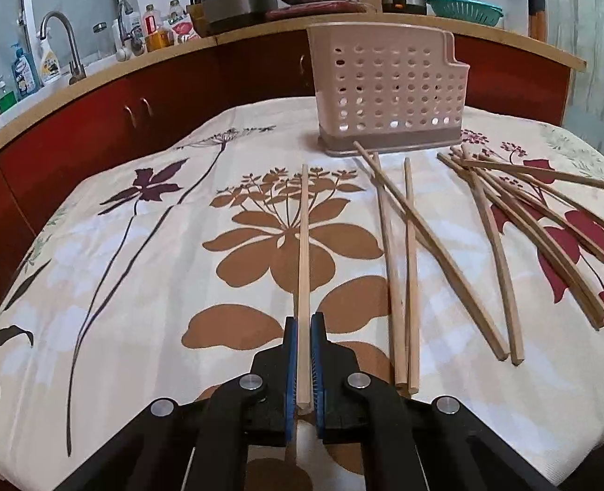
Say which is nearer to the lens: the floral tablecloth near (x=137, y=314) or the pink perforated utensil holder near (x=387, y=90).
the floral tablecloth
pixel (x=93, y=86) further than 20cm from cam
yes
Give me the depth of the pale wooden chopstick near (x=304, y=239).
19.7cm
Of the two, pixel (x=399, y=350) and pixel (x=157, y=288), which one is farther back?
pixel (x=157, y=288)
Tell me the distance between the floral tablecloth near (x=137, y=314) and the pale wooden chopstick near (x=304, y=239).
12.9cm
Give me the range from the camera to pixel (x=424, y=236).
19.2cm
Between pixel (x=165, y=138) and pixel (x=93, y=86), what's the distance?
29.1cm
